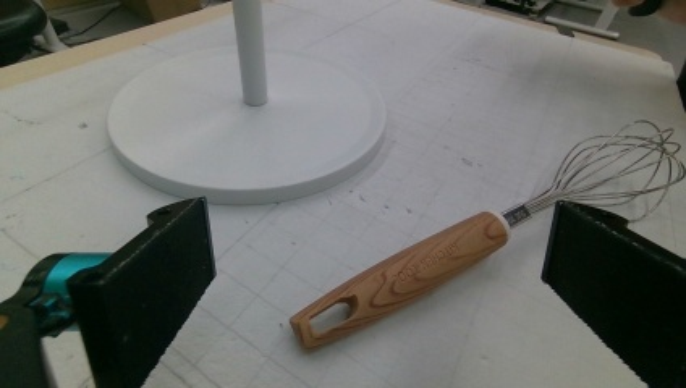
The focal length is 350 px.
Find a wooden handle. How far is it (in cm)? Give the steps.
Position in the image: (382, 290)
Edges: (388, 257), (412, 300)
Apparent size = sqrt((412 - 388)^2 + (300 - 257)^2) = 49 px
Actual size: about 2.3 cm
Depth = focal length * actual size / apparent size = 350 * 2.3 / 49 = 16.4 cm
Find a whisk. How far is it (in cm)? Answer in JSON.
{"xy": [635, 154], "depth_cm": 29.3}
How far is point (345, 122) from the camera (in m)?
0.271
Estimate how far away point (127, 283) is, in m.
0.063
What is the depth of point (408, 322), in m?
0.169
